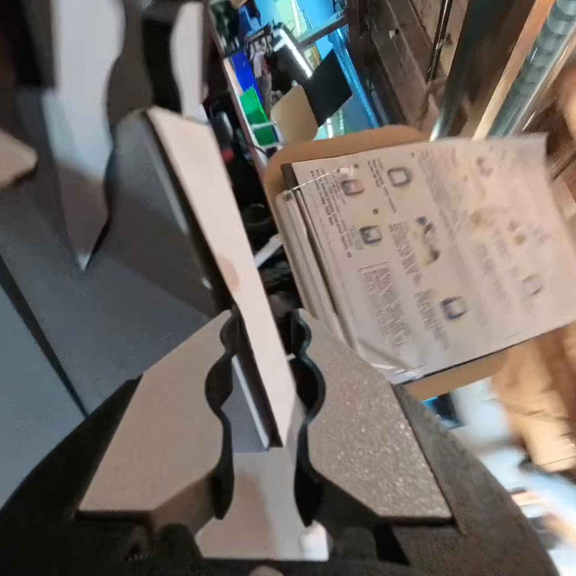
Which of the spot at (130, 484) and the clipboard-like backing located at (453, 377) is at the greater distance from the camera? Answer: the clipboard-like backing located at (453, 377)
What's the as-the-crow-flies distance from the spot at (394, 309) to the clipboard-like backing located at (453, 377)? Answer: ~104 mm
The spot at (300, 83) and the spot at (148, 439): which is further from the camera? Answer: the spot at (300, 83)
